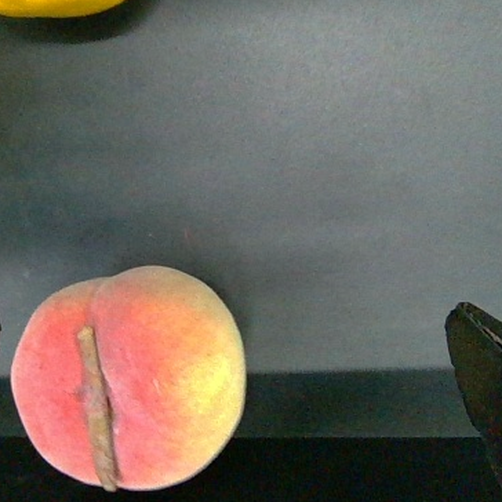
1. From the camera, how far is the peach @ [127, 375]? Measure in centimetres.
17.1 cm
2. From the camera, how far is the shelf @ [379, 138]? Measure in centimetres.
22.4 cm
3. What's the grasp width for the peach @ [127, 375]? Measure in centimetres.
7.9 cm
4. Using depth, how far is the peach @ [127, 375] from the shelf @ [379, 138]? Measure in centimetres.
13.7 cm
